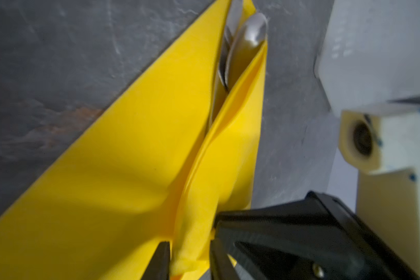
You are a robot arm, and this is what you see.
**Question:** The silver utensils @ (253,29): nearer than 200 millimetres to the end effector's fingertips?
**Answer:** Yes.

